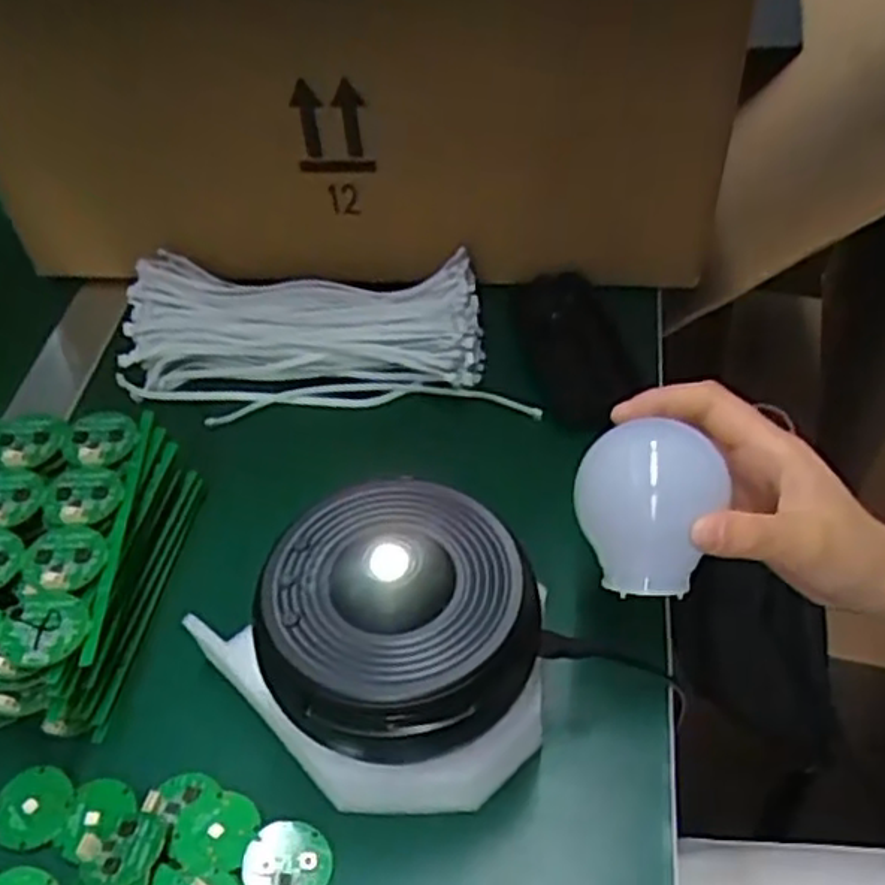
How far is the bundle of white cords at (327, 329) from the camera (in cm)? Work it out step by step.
Edge pixels: (128, 292), (540, 419)
Actual size ≈ 25.5 cm
Apparent size = √((540 - 128)² + (419 - 292)²) = 431 px
Focal length ≈ 900 px
Distance = focal length × actual size / apparent size = 900 × 25.5 / 431 = 53.2 cm
